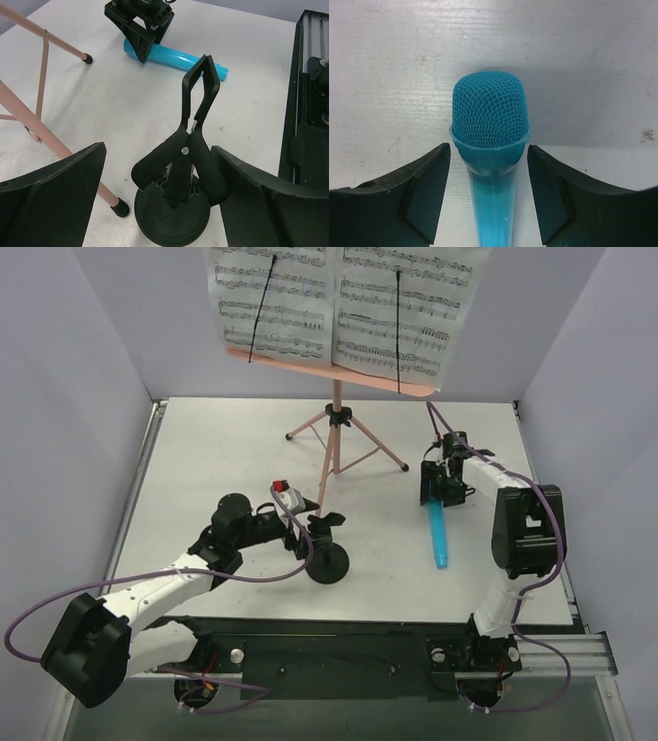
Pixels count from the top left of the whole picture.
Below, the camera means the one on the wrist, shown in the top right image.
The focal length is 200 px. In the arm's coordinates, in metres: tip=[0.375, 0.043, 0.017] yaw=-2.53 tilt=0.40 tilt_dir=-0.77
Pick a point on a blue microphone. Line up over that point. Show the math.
Blue microphone: pixel (489, 116)
Going straight down, the gripper lands at: (488, 148)
Gap right in the image ~ 0.004 m
Gap up in the image ~ 0.040 m
Image right, in the arm's axes = (cos(yaw), sin(yaw)) = (cos(-2.53), sin(-2.53)) = (-0.819, -0.574)
Image up, in the arm's axes = (-sin(yaw), cos(yaw)) = (0.574, -0.819)
Move = gap right * image right + gap up * image up = 0.004 * (-0.819, -0.574) + 0.040 * (0.574, -0.819) = (0.020, -0.035) m
New position = tip + move = (0.375, 0.043) + (0.020, -0.035) = (0.395, 0.008) m
Length of the move = sqrt(0.020**2 + (-0.035)**2) = 0.040 m
Lined up before moving (within 0.02 m)? 0.040 >= 0.02, so no
